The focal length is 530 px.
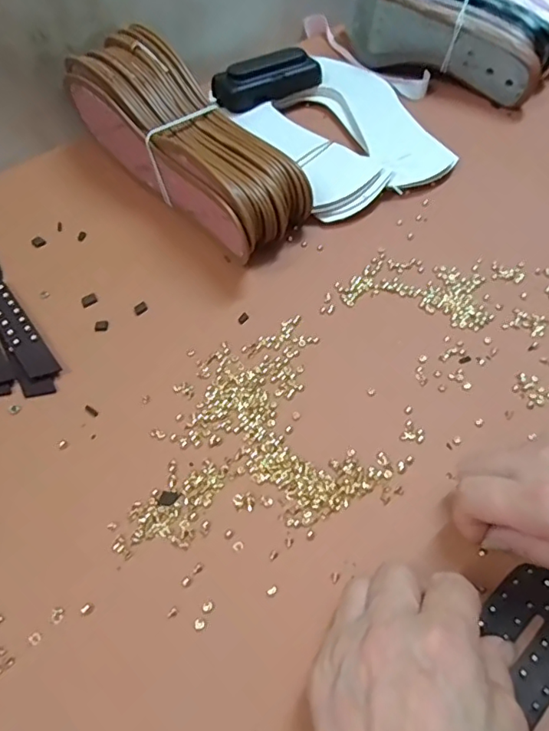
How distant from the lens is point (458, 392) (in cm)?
34.3

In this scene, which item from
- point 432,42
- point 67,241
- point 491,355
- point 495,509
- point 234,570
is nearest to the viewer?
point 495,509

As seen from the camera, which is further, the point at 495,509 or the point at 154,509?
the point at 154,509

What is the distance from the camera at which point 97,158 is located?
0.483 m

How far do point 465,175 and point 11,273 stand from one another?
387 mm

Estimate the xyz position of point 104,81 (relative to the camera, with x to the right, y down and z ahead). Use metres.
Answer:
(-0.135, -0.226, 0.420)

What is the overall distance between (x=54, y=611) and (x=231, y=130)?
356 millimetres

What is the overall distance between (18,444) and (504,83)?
0.532m

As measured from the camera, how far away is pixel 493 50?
49.8 centimetres

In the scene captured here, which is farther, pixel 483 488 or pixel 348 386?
pixel 348 386

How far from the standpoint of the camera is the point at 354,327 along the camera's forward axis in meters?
0.374

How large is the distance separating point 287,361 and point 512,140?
334 millimetres

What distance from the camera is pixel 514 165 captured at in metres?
0.486

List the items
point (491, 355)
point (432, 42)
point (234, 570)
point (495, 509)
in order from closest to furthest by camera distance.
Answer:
point (495, 509) → point (234, 570) → point (491, 355) → point (432, 42)

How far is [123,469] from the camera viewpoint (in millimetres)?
315

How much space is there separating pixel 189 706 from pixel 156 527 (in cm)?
8.7

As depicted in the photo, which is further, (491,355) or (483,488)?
(491,355)

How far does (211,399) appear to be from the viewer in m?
0.341

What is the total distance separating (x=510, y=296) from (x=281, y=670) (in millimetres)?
292

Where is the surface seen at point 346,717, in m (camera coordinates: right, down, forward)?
(0.027, 0.135, 0.203)

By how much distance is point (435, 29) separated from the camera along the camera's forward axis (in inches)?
20.23

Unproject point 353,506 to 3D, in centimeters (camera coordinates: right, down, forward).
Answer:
(4.5, 8.0, 30.0)

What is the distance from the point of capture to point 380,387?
34.7 cm
